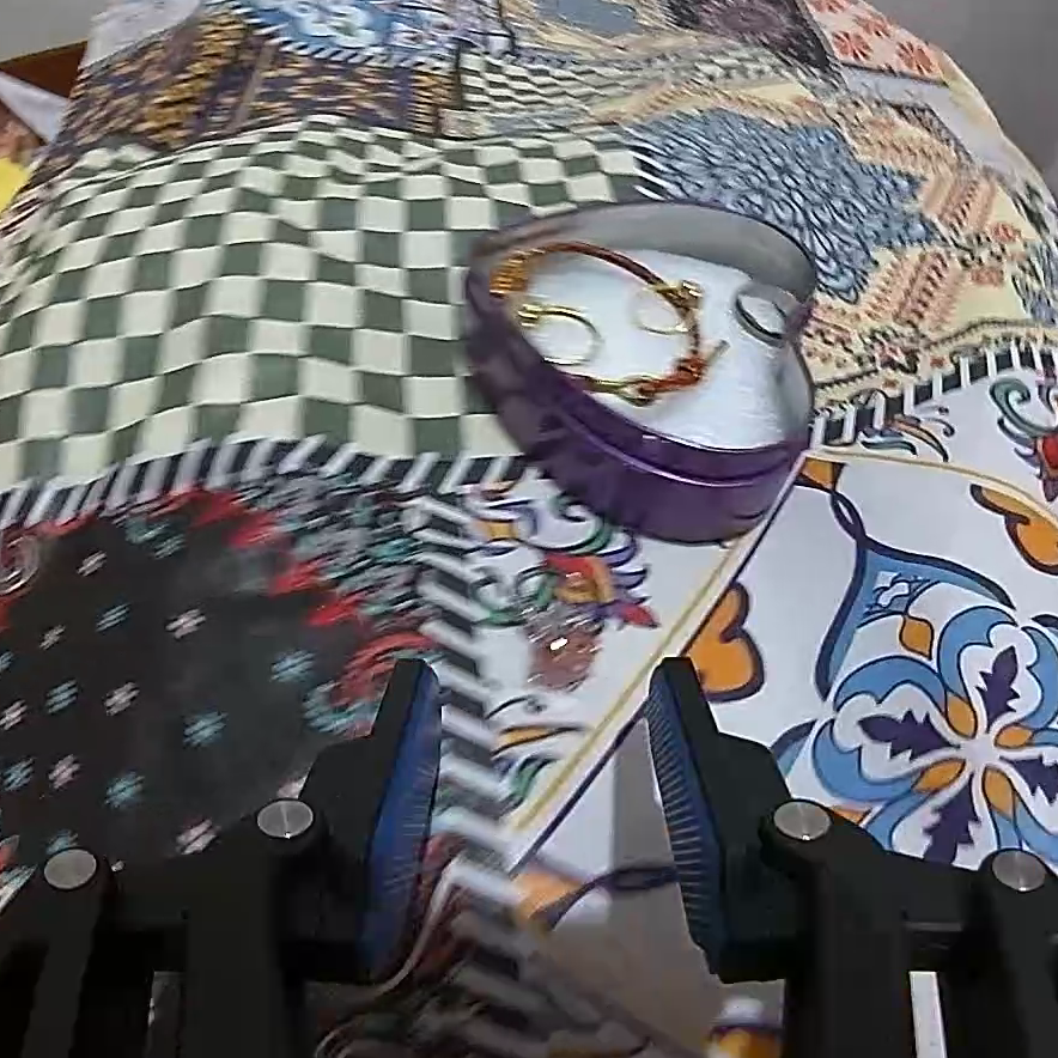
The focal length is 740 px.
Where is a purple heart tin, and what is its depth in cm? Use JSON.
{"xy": [656, 484], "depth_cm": 16.6}
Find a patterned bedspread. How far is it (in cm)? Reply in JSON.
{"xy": [190, 467], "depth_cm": 16.7}
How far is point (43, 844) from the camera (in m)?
0.113
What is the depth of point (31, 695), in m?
0.136
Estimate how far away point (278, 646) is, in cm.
14.0
